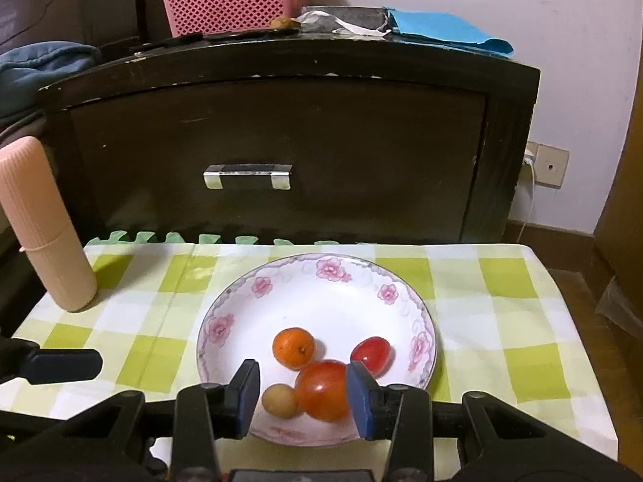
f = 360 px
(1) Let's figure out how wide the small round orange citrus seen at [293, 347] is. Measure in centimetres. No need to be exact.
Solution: 3 cm
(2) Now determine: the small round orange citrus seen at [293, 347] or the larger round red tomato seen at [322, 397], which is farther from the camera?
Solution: The small round orange citrus
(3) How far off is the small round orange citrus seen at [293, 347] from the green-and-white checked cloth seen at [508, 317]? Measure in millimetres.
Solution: 198 mm
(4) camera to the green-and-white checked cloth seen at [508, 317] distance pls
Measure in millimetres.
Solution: 293 mm
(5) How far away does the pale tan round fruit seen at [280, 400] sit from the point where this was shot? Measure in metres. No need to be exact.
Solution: 0.23 m
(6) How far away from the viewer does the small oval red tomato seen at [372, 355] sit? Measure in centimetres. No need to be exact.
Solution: 26 cm
